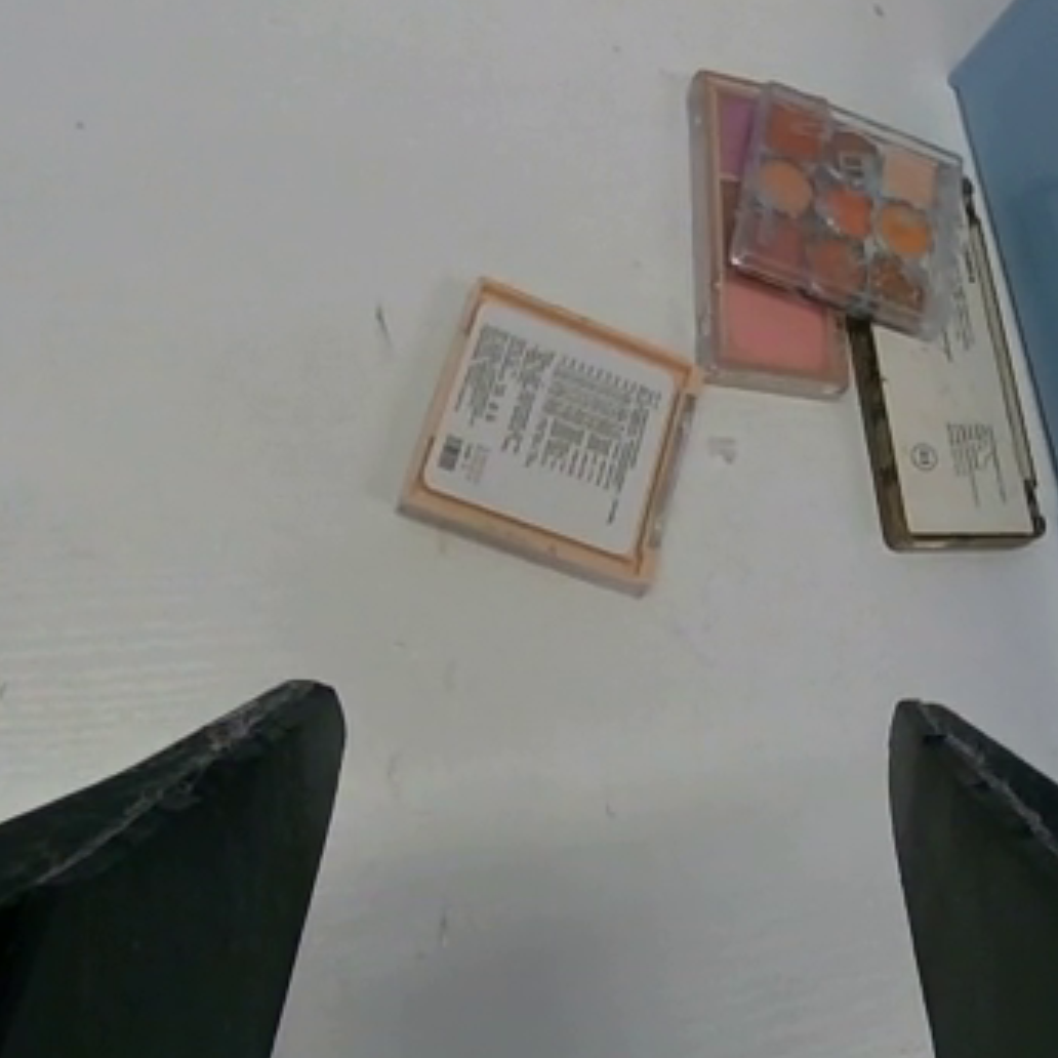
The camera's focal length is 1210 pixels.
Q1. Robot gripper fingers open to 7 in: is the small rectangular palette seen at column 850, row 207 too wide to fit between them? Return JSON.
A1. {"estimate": false}

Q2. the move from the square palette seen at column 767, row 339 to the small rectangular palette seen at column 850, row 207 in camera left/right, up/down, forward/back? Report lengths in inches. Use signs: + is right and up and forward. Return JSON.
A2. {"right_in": 1.1, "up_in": 1.7, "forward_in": 0.5}

